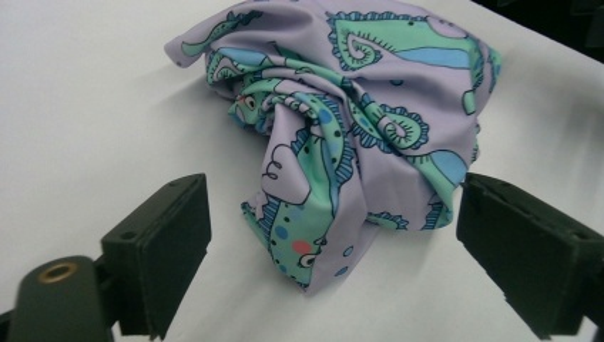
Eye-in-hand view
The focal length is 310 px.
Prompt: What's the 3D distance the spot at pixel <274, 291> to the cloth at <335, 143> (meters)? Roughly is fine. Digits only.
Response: 0.08

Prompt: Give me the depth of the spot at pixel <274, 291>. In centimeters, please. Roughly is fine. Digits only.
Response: 15

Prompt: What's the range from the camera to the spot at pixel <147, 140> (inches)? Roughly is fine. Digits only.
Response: 8

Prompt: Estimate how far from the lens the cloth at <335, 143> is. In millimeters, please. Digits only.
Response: 126

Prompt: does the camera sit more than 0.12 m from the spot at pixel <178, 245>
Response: nope

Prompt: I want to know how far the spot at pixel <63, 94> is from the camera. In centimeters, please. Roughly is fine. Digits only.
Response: 20

